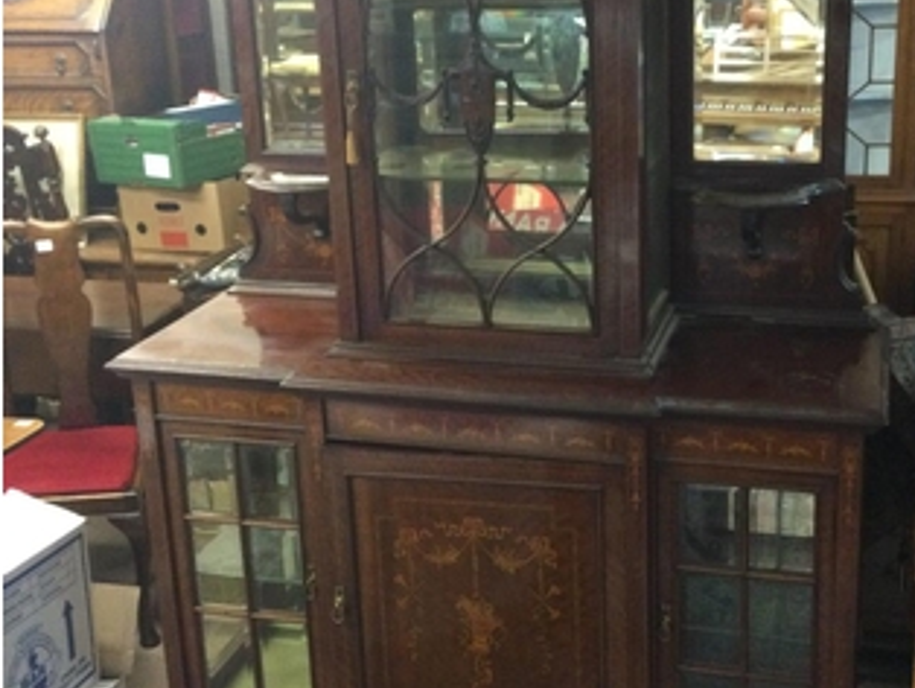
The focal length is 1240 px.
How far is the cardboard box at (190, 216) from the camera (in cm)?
354.5
